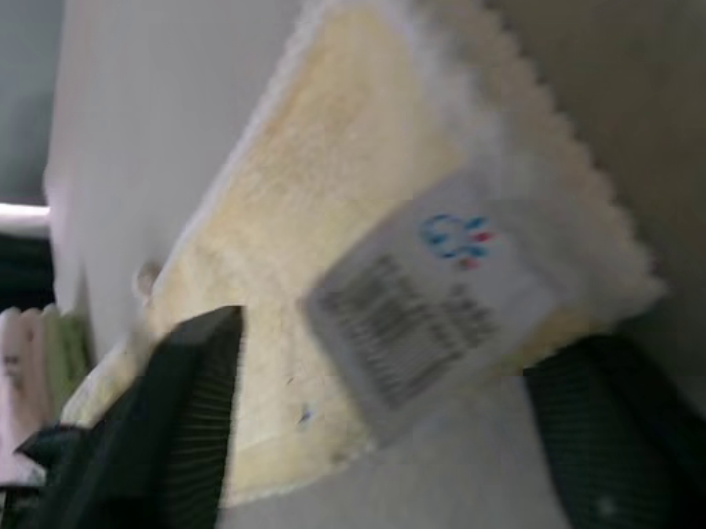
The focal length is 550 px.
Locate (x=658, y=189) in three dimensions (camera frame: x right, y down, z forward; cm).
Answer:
(4.5, -1.1, 8.2)

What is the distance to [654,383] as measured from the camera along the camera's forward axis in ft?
0.24

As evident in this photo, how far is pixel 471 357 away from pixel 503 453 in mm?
29

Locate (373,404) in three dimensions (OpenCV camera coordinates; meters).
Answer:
(0.003, 0.024, 0.093)

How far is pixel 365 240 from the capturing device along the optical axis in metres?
0.10

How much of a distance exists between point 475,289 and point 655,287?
0.03 metres

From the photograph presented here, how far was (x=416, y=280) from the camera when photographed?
88 mm

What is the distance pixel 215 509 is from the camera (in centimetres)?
7.7

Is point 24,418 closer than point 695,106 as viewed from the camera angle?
No

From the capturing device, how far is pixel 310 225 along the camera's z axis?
146mm

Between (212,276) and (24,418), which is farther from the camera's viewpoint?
(24,418)

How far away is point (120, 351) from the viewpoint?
334 millimetres

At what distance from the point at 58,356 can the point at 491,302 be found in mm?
529

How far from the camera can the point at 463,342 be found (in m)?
0.08

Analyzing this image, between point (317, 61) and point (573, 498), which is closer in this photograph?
point (573, 498)

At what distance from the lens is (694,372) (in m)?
0.08

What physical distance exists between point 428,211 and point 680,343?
41 mm

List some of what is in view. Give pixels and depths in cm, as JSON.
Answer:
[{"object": "white label", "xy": [435, 298], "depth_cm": 8.6}]
